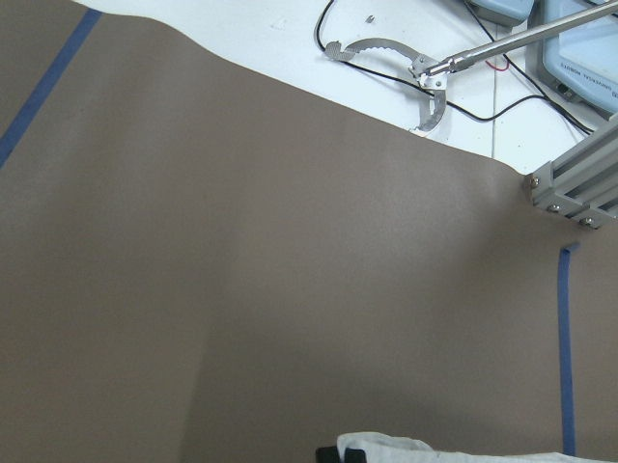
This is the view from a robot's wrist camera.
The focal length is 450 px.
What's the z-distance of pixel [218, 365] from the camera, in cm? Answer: Pixel [218, 365] sits about 25.5 cm away.
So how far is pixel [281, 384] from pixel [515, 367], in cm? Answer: That's roughly 16.5 cm.
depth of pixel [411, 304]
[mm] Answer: The camera is 306 mm from pixel [411, 304].
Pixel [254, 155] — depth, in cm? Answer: 31.7 cm or so.
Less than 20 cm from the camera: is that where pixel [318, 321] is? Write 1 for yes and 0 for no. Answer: 0
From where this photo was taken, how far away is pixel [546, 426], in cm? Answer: The camera is 29.7 cm from pixel [546, 426].
